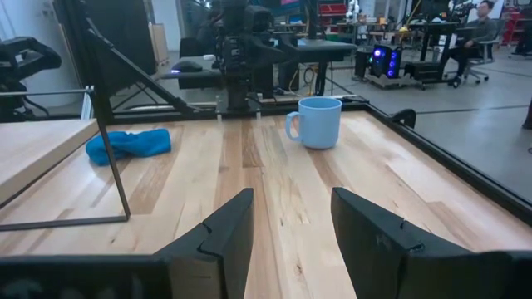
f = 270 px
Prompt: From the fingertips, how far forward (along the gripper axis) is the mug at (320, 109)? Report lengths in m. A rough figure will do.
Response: Close to 0.41 m.

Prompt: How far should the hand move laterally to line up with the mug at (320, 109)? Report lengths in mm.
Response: Should be 90 mm right.

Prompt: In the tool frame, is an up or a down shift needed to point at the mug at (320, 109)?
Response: It's down in the gripper's frame.

